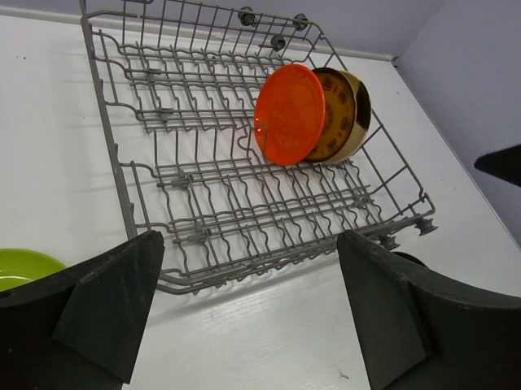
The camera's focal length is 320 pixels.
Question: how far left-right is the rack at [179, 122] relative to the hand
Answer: Left 0.121 metres

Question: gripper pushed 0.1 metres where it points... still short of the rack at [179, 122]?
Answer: Yes

